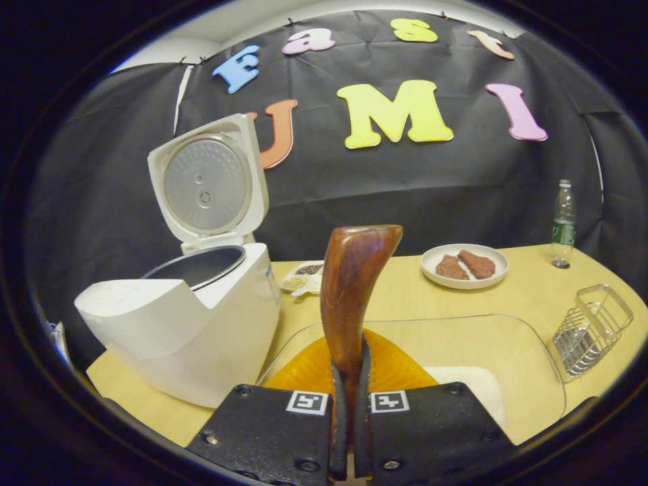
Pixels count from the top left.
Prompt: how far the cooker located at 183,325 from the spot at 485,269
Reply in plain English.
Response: Just about 498 mm.

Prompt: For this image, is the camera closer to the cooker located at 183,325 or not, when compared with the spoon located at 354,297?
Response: No

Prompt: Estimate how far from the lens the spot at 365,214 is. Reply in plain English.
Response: About 652 mm.

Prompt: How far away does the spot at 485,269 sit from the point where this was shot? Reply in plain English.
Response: I'd estimate 362 mm.

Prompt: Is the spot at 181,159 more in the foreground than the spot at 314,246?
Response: Yes

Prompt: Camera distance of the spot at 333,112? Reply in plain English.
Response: Maybe 595 mm.

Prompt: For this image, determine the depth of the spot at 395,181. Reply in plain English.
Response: It's roughly 605 mm from the lens.

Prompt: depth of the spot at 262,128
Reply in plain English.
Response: Somewhere near 647 mm.

